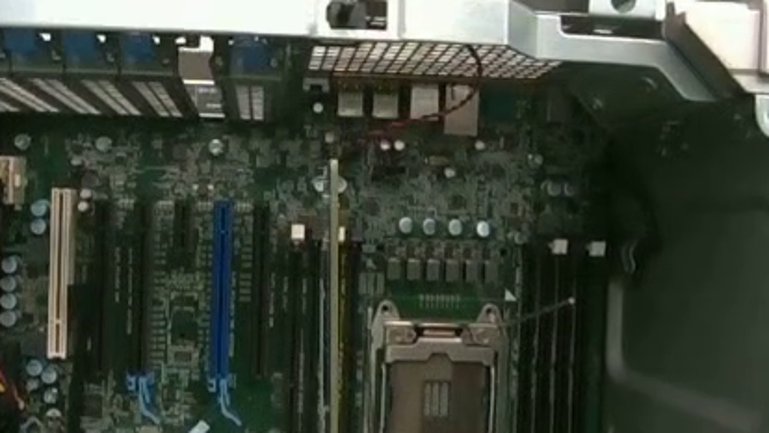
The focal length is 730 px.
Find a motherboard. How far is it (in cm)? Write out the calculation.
Position in the image: (181, 313)
Edge pixels: (17, 346), (597, 307)
Size in the image = sqrt((597 - 17)^2 + (346 - 307)^2) = 581 px
True size: about 30.8 cm
Depth = focal length * true size / size in the image = 730 * 30.8 / 581 = 38.7 cm
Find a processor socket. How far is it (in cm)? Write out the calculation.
Position in the image: (437, 368)
Edge pixels: (374, 393), (500, 398)
Size in the image = sqrt((500 - 374)^2 + (398 - 393)^2) = 126 px
True size: about 6.8 cm
Depth = focal length * true size / size in the image = 730 * 6.8 / 126 = 39.4 cm
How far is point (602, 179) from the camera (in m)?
0.40
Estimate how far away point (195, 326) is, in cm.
38.5
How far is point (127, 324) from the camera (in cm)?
38.3
